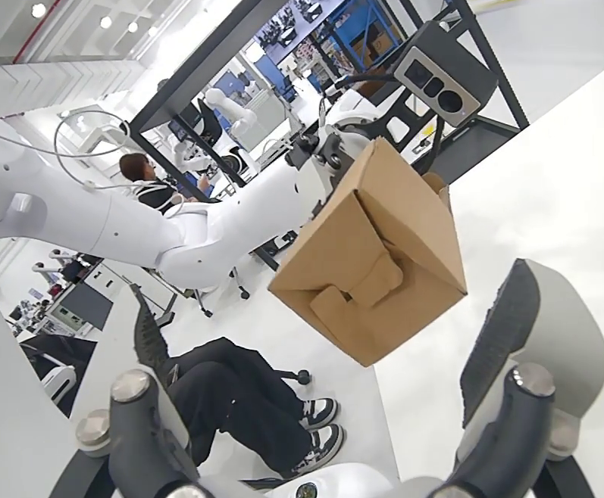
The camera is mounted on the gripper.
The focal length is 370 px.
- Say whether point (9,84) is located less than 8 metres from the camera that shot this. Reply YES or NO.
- YES.
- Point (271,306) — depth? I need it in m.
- 2.10 metres.
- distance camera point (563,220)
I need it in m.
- 0.40 metres.
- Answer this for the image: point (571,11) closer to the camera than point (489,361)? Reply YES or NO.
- NO.
